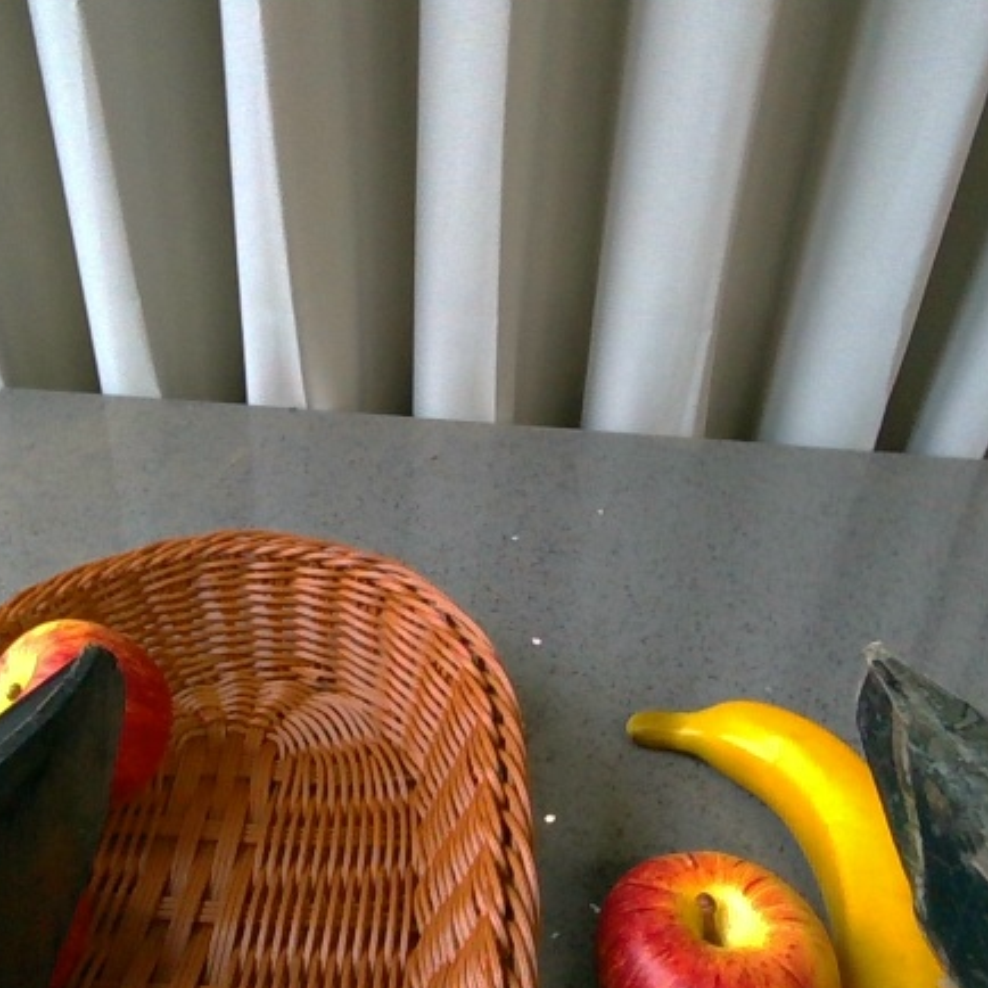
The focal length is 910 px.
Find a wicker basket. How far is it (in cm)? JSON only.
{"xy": [322, 861], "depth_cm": 34.2}
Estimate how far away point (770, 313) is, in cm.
65.6
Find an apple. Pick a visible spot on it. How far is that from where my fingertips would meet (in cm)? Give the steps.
Where the fingertips would meet: pixel (478, 679), depth ≈ 10.2 cm
Apple: pixel (706, 936), depth ≈ 28.3 cm
Ahead = object depth - fingertip depth = 28.3 - 10.2 = 18.1 cm
Right of the fingertips ≈ 8.8 cm
Down from the fingertips ≈ 12.0 cm
Total distance = √(ahead² + right² + down²) = √(18.1² + 8.8² + 12.0²) = 23.4 cm
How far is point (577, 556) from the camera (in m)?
0.543
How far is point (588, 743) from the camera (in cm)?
41.9
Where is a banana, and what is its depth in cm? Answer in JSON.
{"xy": [768, 747], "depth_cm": 37.9}
